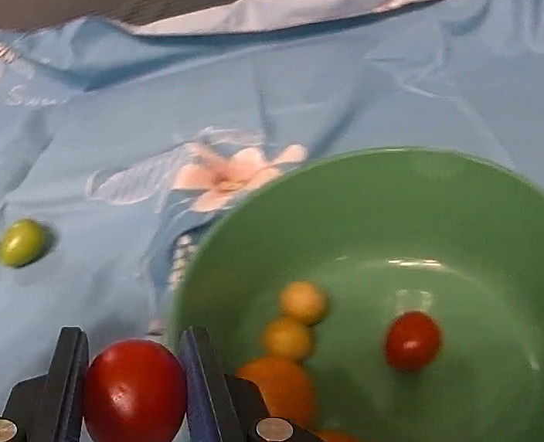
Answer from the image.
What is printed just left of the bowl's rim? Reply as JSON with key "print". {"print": "pink flower"}
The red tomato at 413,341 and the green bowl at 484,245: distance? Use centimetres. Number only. 7.0
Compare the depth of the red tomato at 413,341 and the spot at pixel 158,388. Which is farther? red tomato at 413,341
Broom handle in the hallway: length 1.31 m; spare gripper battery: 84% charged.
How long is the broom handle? 1.31 m
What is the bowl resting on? A blue cloth
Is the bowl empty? No, it has items in it
